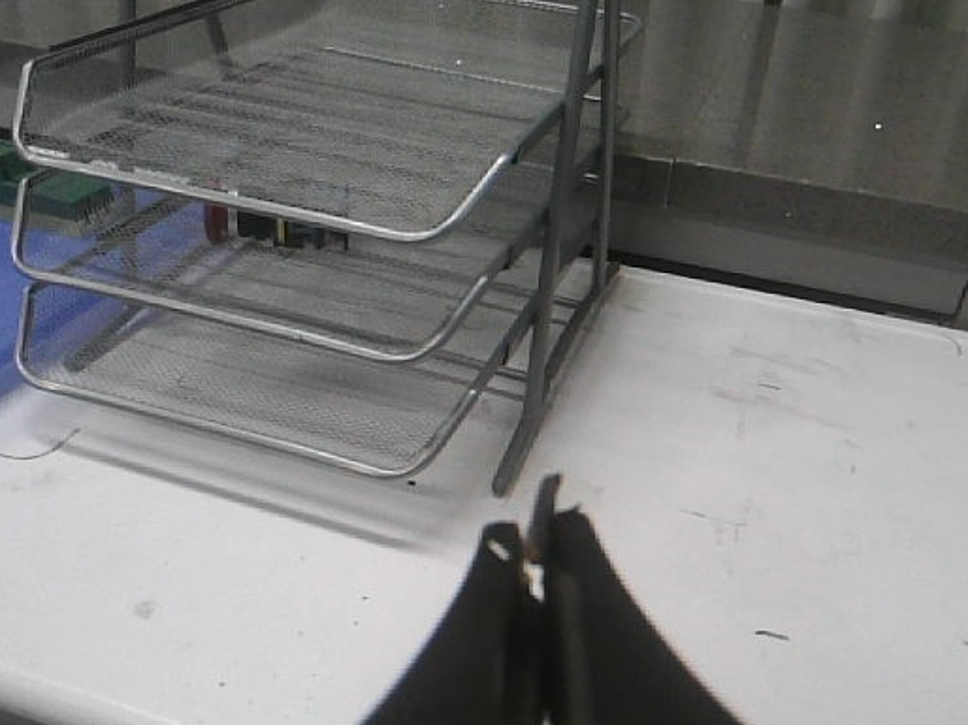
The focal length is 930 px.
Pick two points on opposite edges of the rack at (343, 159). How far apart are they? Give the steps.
Actual size ≈ 35.8 cm
Opposite edges: (17, 146), (607, 222)
Apparent size = √((607 - 17)² + (222 - 146)²) = 595 px
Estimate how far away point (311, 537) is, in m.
0.47
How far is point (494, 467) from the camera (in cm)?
52.7
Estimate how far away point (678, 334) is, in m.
0.67
